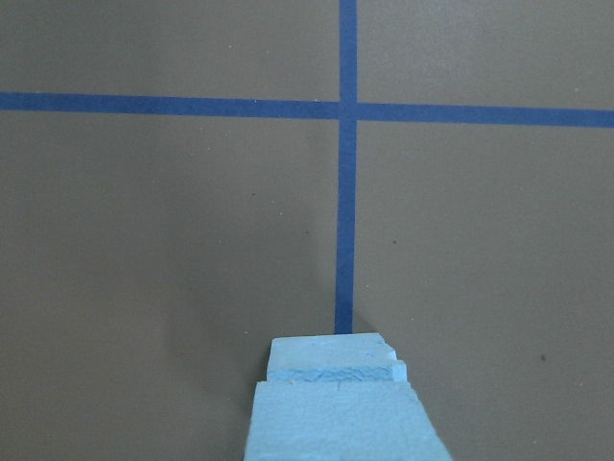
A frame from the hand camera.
What depth would a depth sensor at the camera report for the surface at (546, 28)?
(A) 13.8 centimeters
(B) 26.5 centimeters
B

How far is the surface at (286, 95) from where the picture was taken?
(A) 55.1 centimeters
(B) 25.8 centimeters
B

does the surface at (271, 149) exceed 10 centimeters in distance from the camera
(A) Yes
(B) No
A

Distance between the surface at (411, 371) and the surface at (284, 279) please
(A) 8.5 centimeters
(B) 80.6 centimeters
(C) 38.1 centimeters
(D) 18.0 centimeters
A

Work out how far the surface at (533, 195) is from the camera's viewpoint.
(A) 26.2 centimeters
(B) 14.6 centimeters
A

How far into the scene is the surface at (284, 279), counting from the camera?
(A) 12.8 centimeters
(B) 25.5 centimeters
B

